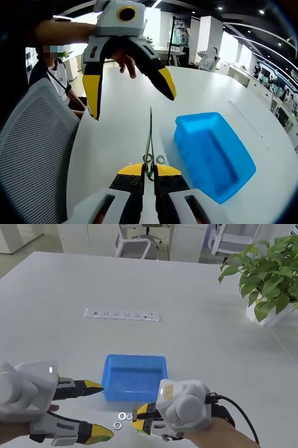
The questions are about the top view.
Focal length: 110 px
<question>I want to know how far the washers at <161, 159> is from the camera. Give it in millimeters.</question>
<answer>Roughly 176 millimeters</answer>
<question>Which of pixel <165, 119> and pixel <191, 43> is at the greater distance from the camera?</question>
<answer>Pixel <191, 43></answer>
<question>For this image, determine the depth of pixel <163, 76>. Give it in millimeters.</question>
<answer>Roughly 143 millimeters</answer>
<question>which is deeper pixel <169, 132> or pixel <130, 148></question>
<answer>Pixel <169, 132></answer>
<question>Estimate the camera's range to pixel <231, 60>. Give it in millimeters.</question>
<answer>Roughly 3337 millimeters</answer>
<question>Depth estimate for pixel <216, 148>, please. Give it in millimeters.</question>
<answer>Roughly 188 millimeters</answer>
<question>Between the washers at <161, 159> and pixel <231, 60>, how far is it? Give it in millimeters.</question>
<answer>Roughly 5585 millimeters</answer>
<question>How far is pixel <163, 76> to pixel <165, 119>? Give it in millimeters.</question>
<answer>Roughly 137 millimeters</answer>
